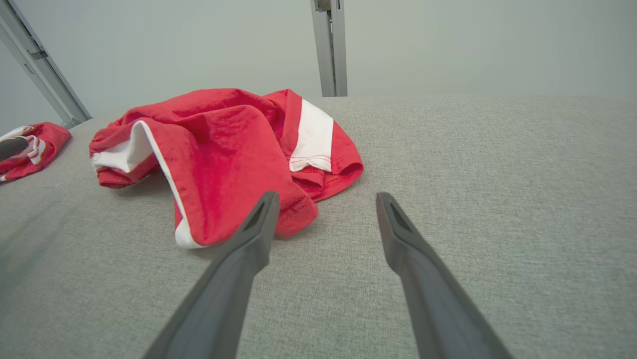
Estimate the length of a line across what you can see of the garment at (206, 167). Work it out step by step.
Physical span ≈ 25.5 cm
Opposite edges: (98, 181), (357, 149)
Span in pixels = √((357 − 98)² + (181 − 149)²) = 261 px
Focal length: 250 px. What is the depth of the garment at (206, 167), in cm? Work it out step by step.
Distance = focal length × physical span / span in pixels = 250 × 25.5 / 261 = 24.4 cm
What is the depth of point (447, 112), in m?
0.313
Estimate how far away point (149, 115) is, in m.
0.237
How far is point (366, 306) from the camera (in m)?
0.148
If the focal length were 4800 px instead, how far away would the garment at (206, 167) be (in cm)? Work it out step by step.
Distance = focal length × physical span / span in pixels = 4800 × 25.5 / 261 = 469.0 cm
